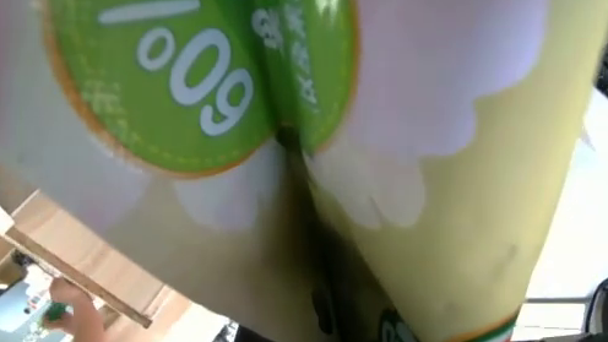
<question>Estimate depth: the spot at (148, 294).
A. 42.1 cm
B. 70.1 cm</question>
<answer>B</answer>
<question>What distance separates the spot at (27, 226) from the camera?
A. 62.8 cm
B. 118.9 cm
C. 225.1 cm
D. 426.3 cm</question>
<answer>A</answer>
<question>Kindly provide the distance between the spot at (148, 294) and the spot at (63, 228).
A. 18.2 cm
B. 10.3 cm
C. 5.8 cm
D. 32.4 cm</question>
<answer>A</answer>
<question>Camera-to-spot at (63, 228) range?
A. 113.7 cm
B. 65.4 cm</question>
<answer>B</answer>
